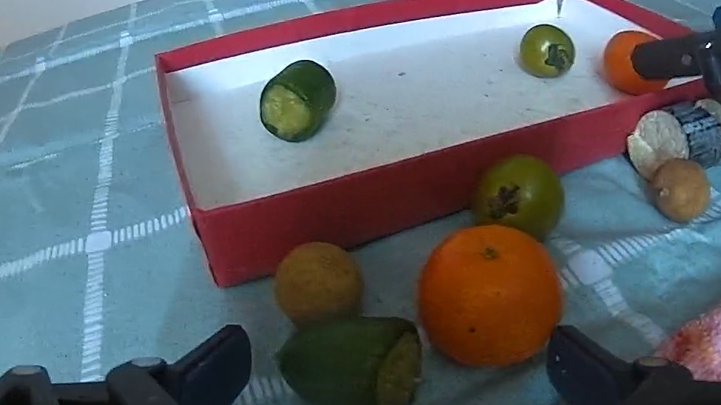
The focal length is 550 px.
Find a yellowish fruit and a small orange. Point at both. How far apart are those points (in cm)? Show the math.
Yellowish fruit: pixel (318, 277), depth ≈ 16.5 cm
Small orange: pixel (490, 293), depth ≈ 14.2 cm
Offset in the image plane ≈ 4.9 cm
Depth offset = 16.5 − 14.2 = 2.3 cm
Distance = √(offset in the image plane² + depth offset²) = √(4.9² + 2.3²) = 5.4 cm
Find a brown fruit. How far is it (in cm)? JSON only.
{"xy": [679, 187], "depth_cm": 20.0}
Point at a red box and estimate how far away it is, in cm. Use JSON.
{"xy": [429, 70], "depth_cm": 33.2}
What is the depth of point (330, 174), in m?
0.242
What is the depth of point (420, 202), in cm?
20.2
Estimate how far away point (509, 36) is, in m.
0.381
